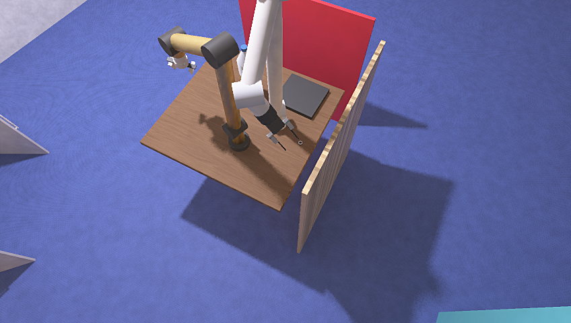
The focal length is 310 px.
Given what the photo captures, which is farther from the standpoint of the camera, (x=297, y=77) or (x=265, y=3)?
(x=297, y=77)

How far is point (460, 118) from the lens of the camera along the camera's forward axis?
2.34 meters

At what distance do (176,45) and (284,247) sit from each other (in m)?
1.31

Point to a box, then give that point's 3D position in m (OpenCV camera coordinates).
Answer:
(303, 95), at (0.091, -0.336, 1.612)

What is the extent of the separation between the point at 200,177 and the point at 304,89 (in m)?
0.99

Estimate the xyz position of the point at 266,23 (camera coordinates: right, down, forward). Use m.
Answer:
(-0.052, -0.371, 0.847)

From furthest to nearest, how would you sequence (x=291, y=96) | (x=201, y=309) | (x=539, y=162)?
(x=539, y=162) > (x=201, y=309) > (x=291, y=96)

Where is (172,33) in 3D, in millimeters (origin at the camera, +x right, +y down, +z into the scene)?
(-405, -461, 1130)

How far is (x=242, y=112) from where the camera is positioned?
1.60 m

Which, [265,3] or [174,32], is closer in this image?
[265,3]

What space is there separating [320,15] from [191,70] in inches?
29.88

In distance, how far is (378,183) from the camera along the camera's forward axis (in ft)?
6.96

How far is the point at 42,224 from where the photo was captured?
2.03 meters

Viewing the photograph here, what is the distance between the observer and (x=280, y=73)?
3.864ft

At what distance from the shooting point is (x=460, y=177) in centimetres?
213.3

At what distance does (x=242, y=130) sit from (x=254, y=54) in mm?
557

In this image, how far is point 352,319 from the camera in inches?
69.27

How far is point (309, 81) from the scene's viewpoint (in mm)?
1655
